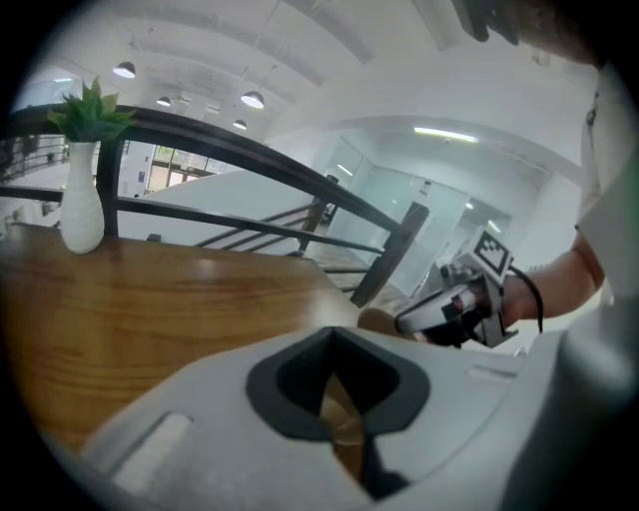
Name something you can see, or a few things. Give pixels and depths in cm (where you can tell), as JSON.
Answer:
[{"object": "green plant", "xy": [90, 117]}, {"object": "dark railing", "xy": [300, 174], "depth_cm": 45.4}, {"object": "bowl", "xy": [379, 321]}]

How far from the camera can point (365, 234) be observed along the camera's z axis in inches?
154.63

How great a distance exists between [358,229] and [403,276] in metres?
1.745

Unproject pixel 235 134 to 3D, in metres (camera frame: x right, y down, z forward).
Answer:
(-0.239, -0.304, 0.293)

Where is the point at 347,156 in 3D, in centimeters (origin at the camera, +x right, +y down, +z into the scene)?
(51.8, -246.2, 347.1)

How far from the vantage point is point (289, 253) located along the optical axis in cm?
240.2

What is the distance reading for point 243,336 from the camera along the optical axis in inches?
7.67

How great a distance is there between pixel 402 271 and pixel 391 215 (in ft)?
4.534

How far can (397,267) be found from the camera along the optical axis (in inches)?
127.84

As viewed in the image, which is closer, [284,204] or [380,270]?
[380,270]

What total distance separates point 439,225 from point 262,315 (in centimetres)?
346.4

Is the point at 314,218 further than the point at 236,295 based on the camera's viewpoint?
Yes

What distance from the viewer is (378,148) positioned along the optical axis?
11.809ft

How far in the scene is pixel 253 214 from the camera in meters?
1.837

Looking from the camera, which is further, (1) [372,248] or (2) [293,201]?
(2) [293,201]

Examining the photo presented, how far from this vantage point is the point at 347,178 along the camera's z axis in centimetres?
384.0

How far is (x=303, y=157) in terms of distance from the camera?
3230 mm

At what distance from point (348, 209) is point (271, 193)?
5.117 feet
